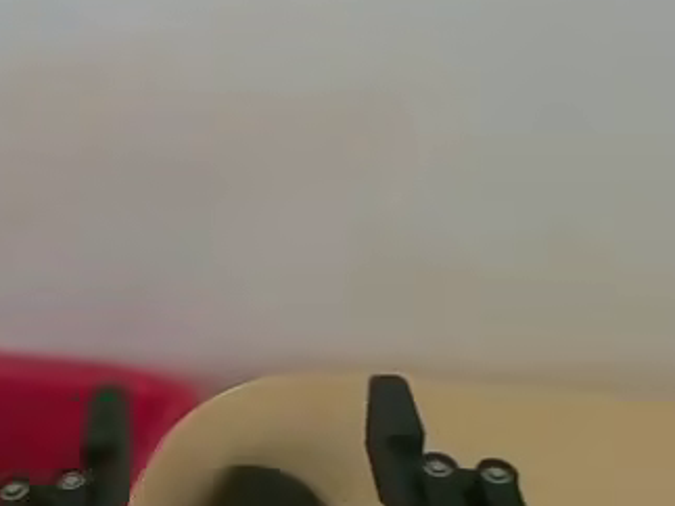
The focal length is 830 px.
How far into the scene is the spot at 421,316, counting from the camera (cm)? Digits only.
33.6
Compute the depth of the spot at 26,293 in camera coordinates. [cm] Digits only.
36.0
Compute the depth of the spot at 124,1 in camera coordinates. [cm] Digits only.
28.4
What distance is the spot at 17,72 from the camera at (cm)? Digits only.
30.3
